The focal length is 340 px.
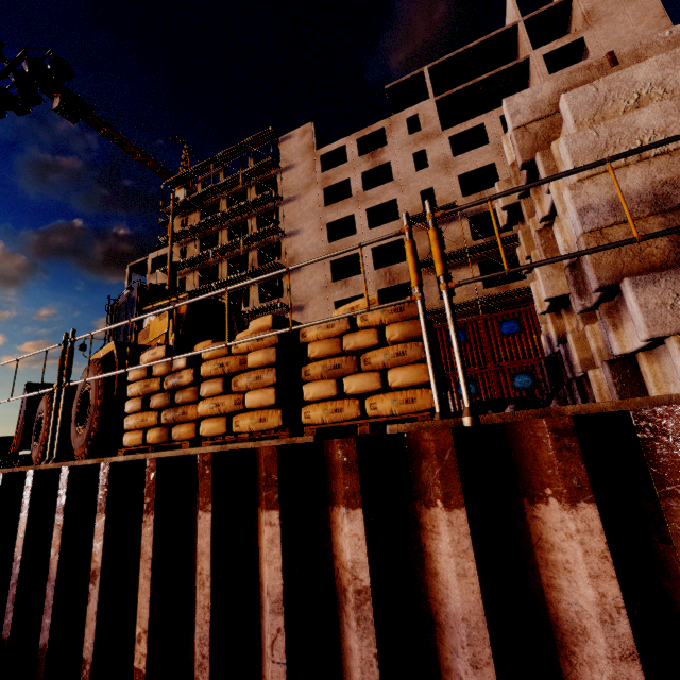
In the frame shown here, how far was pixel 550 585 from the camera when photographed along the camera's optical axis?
1443mm

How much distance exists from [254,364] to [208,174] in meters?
45.5

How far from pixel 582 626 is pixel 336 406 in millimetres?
2059

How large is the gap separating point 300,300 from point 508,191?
29990 millimetres

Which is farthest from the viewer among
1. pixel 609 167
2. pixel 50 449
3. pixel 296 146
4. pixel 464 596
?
pixel 296 146

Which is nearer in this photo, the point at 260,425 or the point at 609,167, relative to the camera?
the point at 609,167

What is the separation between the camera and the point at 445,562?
5.08 feet

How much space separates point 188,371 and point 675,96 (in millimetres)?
4667

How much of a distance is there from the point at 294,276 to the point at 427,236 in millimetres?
12608

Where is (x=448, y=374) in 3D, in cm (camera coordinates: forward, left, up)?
(1692, -542, -172)

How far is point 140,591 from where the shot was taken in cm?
218

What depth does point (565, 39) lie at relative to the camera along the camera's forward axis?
26.5m

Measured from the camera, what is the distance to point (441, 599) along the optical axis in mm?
1566

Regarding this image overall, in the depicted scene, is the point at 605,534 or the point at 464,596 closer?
the point at 605,534

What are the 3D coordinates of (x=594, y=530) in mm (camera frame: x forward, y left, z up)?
(1339, -1002, -751)

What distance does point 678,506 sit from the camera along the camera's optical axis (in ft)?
4.37

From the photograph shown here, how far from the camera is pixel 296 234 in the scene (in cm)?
3344

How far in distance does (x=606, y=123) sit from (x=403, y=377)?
2252 millimetres

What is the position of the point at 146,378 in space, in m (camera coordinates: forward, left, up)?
(4.30, 2.45, -0.49)

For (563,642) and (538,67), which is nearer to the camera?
(563,642)

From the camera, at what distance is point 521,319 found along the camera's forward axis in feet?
53.0

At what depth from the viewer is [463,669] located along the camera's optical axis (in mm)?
1432

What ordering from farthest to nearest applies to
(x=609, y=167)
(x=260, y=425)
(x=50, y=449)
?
(x=50, y=449) > (x=260, y=425) > (x=609, y=167)
